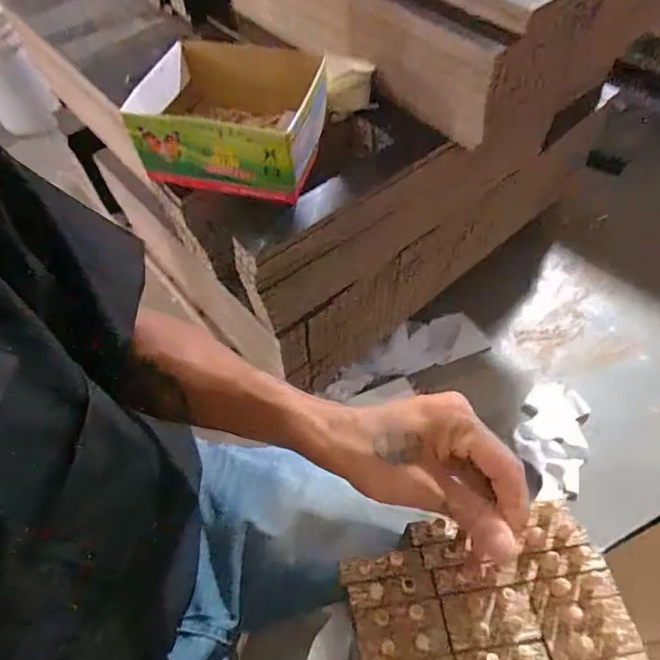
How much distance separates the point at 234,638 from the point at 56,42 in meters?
1.126

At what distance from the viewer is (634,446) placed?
1062 millimetres

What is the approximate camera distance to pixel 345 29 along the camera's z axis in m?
0.801

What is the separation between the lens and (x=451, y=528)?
0.345m

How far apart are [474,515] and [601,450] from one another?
94.1cm

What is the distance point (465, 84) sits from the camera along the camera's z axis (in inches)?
28.44

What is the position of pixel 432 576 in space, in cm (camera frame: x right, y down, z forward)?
(6.7, 16.1, 32.9)

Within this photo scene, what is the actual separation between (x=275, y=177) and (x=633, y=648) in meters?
0.623

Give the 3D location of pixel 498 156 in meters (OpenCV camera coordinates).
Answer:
(0.313, -0.324, 0.939)

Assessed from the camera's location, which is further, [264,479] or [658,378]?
[658,378]

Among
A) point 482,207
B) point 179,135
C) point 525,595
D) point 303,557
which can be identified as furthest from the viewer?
point 482,207

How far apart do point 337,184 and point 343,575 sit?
0.587 meters

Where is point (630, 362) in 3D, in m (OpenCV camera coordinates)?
(0.711, 0.077, 1.193)

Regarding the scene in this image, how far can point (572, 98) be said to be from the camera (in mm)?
1026

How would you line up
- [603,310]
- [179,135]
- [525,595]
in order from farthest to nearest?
[603,310], [179,135], [525,595]

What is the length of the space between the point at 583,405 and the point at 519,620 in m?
0.929

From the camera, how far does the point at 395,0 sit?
705 mm

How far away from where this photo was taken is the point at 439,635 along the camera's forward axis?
31.3 cm

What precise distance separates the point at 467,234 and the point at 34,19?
1007 millimetres

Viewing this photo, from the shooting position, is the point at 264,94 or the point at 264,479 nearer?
the point at 264,479

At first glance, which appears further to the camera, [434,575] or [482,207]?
[482,207]

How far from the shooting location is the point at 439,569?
331 mm

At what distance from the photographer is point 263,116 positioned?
832 mm
